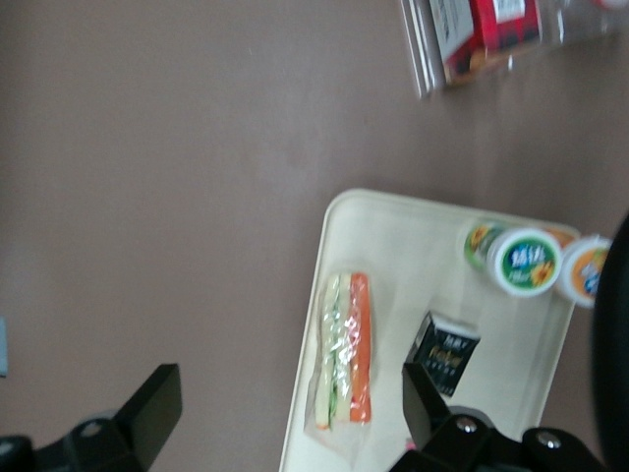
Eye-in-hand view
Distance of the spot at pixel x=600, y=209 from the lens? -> 37.9 cm.
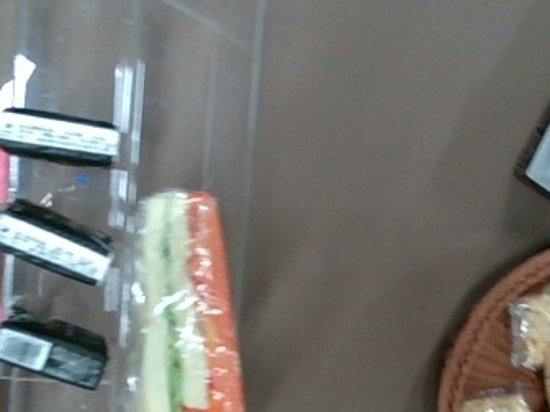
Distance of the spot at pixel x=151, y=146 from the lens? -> 52.9 cm.
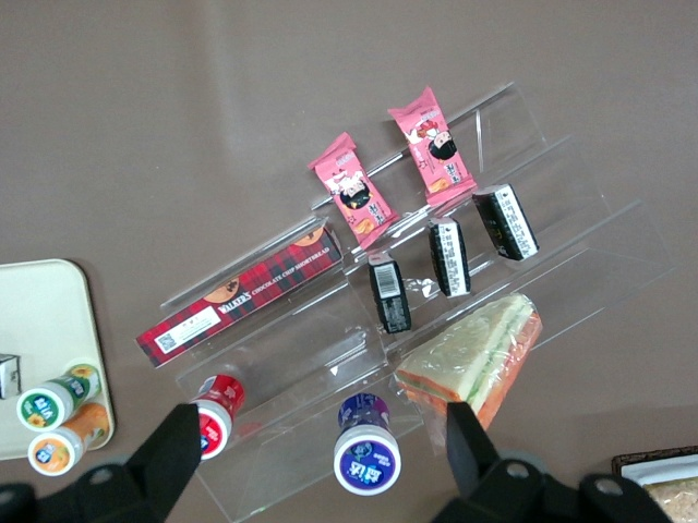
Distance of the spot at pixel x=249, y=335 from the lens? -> 55.1 cm.
